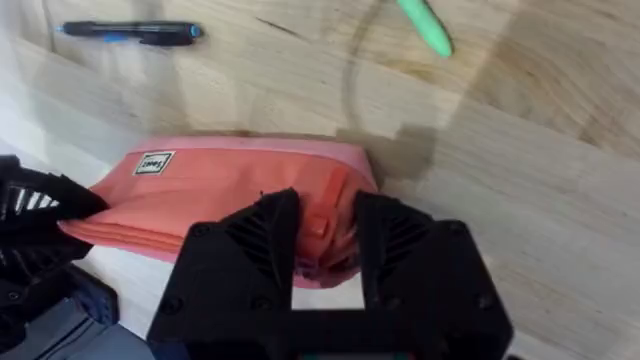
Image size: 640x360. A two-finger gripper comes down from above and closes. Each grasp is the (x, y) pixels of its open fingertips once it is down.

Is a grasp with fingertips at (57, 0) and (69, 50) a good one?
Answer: No

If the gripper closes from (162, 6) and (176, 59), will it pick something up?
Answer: Yes

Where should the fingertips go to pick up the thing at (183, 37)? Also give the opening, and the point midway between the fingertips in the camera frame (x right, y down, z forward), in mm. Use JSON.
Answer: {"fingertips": [[117, 3], [129, 57]], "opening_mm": 39, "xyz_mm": [-153, -109, 278]}

